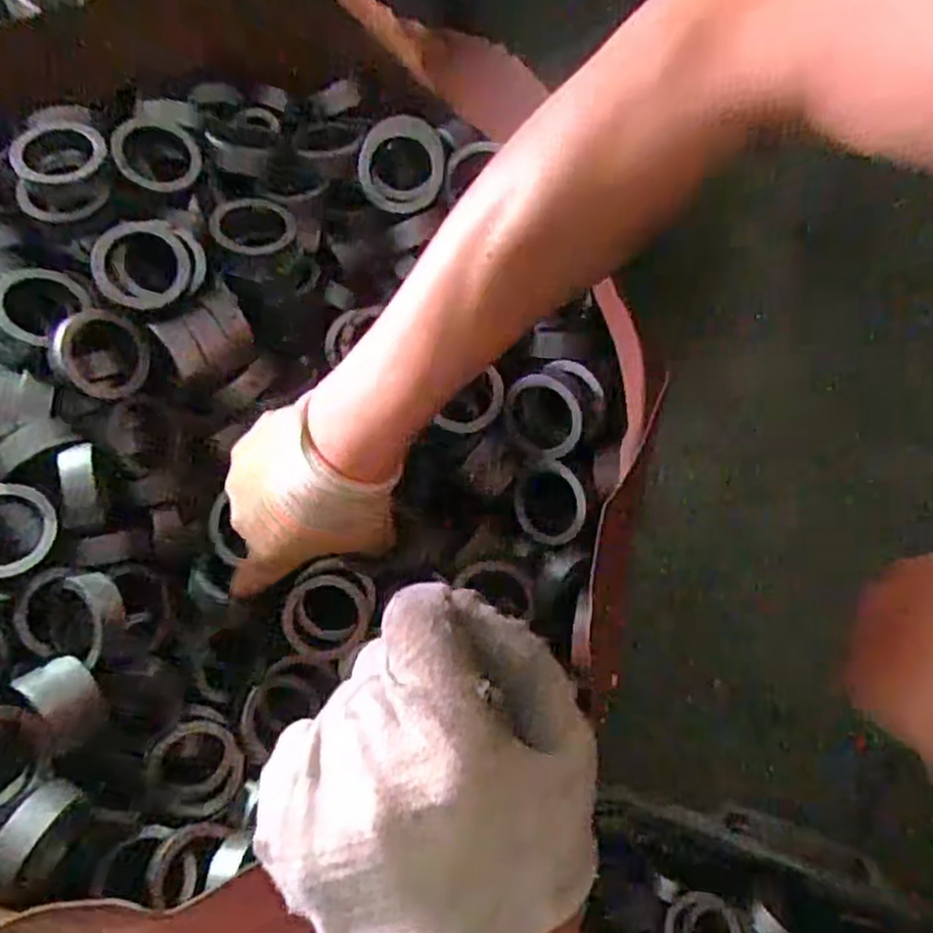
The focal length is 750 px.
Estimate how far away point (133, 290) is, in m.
0.448
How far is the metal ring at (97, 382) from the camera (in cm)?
44.9
